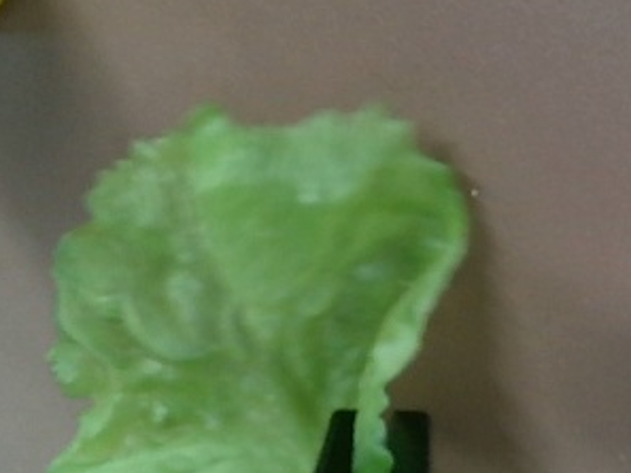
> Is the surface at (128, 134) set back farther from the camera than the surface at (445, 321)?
yes
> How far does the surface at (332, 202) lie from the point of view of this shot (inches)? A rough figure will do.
about 6 in
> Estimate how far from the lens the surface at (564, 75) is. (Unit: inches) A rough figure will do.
about 5 in
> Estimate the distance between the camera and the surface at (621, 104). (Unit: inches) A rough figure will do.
about 5 in
